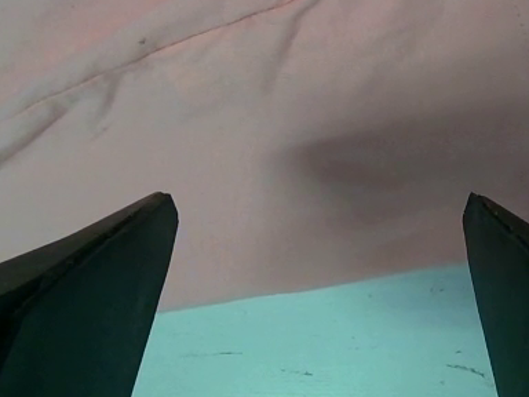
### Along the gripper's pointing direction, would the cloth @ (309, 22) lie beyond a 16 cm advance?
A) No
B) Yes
A

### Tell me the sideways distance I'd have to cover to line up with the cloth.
left 0.5 cm

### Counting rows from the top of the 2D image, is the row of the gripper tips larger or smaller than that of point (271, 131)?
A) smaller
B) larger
B

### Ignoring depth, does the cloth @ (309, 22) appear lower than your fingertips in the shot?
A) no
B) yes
A

